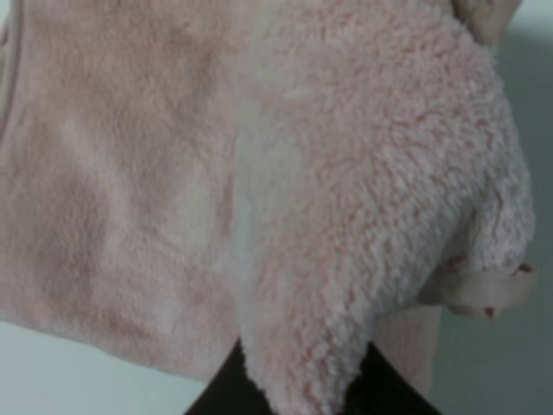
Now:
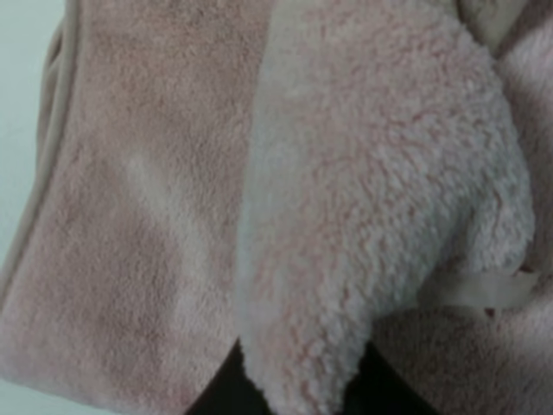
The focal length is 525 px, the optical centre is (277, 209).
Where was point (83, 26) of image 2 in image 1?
[24, 15]
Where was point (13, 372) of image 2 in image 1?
out of view
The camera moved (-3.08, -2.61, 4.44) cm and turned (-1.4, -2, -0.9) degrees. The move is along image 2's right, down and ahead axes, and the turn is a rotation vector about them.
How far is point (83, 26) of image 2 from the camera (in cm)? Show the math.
In image 1: (24, 15)
Lens distortion: small
With the camera's turn undone = (24, 15) rotated by (1.4, 2, 0.9) degrees = (47, 0)
Parallax in x = 47 - 83 = -36 px
Pixels from centre = 47 - 277 = -230 px
Depth = (focal length * move right - pixels from centre * move ahead) / parallax = (525 * (-3.08) - (-230) * 4.44) / (-36) = (-1617 - (-1021.2)) / (-36) = -595.8 / (-36) = 16.5 cm
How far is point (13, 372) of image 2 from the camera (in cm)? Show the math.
In image 1: out of view, so can't triangulate
Depth: about 17.9 cm
